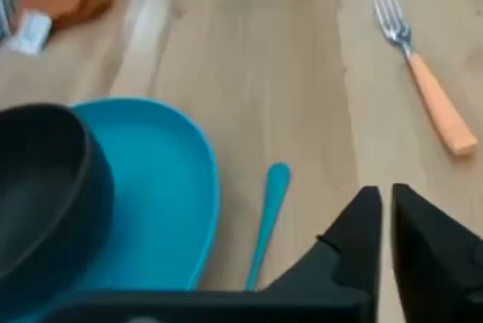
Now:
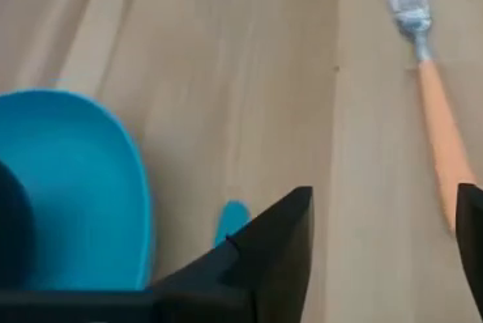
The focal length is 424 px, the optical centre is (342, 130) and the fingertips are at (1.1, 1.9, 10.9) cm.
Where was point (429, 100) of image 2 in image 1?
[420, 79]
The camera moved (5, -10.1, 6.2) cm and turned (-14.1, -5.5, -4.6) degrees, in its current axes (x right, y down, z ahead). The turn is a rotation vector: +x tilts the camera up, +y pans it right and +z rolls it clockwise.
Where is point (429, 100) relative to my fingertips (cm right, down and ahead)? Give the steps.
Match in image 1: (420, 79)
Lens distortion: small
Without the rotation = (420, 79) rotated by (14.1, 5.5, 4.6) degrees = (478, -26)
Disparity in y = -26 - 100 = -126 px
Pixels from centre = -26 - 130 = -156 px
Depth = (focal length * move down - pixels from centre * move ahead) / disparity = (424 * (-10.1) - (-156) * 6.2) / (-126) = (-4282.4 - (-967.2)) / (-126) = -3315.2 / (-126) = 26.3 cm
Right of the camera = (x - centre x) * depth / focal length = (429 - 342) * 26.3 / 424 = 5.4 cm
Down from the camera = (y - centre y) * depth / focal length = (100 - 130) * 26.3 / 424 = -1.9 cm
Offset = (right, down, depth) - fingertips = (5.4, -1.9, 26.3) - (1.1, 1.9, 10.9) = (4.3, -3.8, 15.4) cm
If I closed now, would that point be between the fingertips? no
